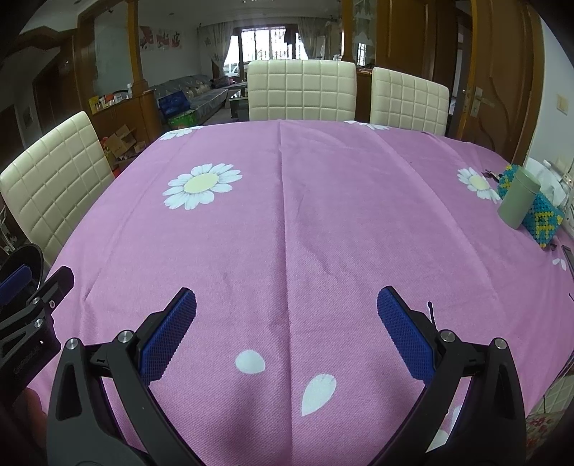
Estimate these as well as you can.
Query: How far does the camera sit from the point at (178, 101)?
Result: 2.246 metres
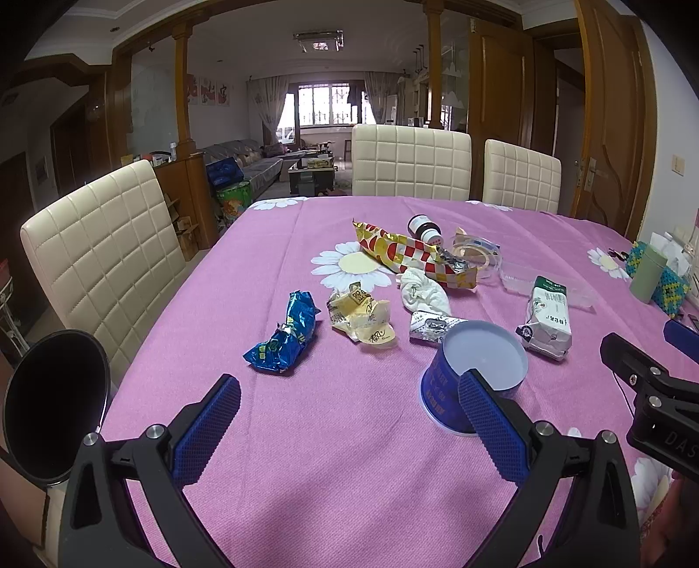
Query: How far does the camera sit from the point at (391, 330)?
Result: 0.258 metres
